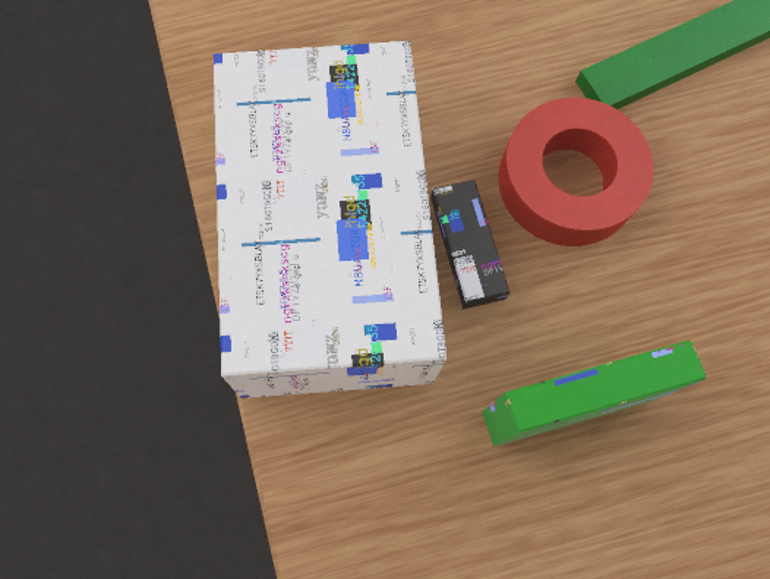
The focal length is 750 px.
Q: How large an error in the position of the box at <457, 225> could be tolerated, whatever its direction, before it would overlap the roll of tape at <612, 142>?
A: ~1.2 cm
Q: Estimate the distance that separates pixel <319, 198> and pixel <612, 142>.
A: ~13.3 cm
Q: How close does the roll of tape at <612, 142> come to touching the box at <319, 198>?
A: ~3.9 cm
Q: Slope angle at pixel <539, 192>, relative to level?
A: ~0°
